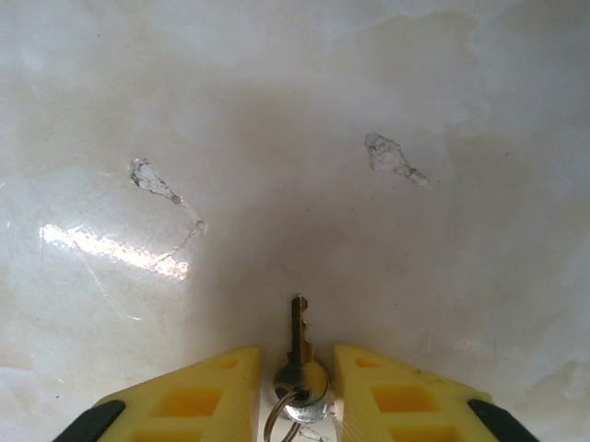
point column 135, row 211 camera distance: 8.1 cm
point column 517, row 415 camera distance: 9.8 cm
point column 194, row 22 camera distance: 7.0 cm
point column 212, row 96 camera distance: 7.4 cm
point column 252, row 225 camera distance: 8.2 cm
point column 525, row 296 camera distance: 8.8 cm
